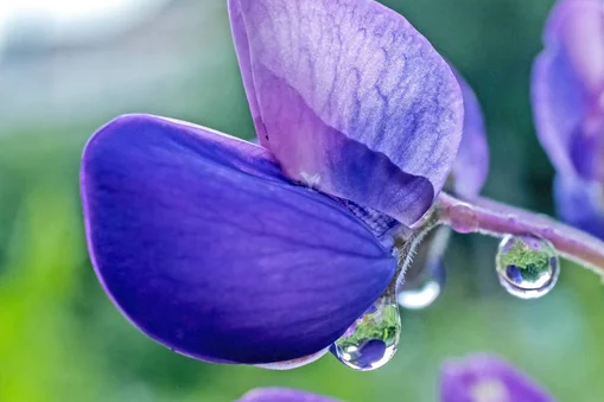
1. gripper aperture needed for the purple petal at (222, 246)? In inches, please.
It's about 0.3 in across.
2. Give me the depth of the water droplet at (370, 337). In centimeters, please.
Around 7.0 cm.
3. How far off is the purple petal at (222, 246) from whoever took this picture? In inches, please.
I'd estimate 2.5 in.
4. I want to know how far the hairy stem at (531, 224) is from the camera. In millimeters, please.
The hairy stem at (531, 224) sits about 73 mm away.
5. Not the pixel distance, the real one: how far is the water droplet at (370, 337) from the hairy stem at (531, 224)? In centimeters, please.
Around 0.9 cm, point to point.
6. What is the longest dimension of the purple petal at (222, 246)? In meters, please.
Roughly 0.012 m.
